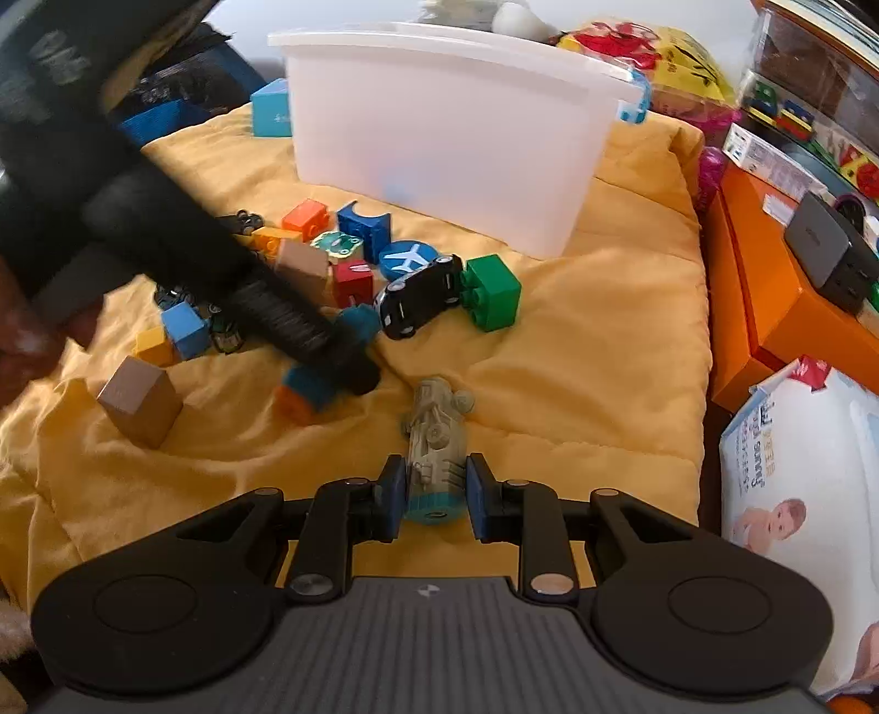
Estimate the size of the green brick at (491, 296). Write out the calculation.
Real span ≈ 4.2 cm
Edge pixels: (491, 255), (491, 331)
Apparent span = 331 − 255 = 76 px
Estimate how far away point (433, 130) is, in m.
0.230
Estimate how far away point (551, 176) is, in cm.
22.0
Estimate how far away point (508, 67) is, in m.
0.176
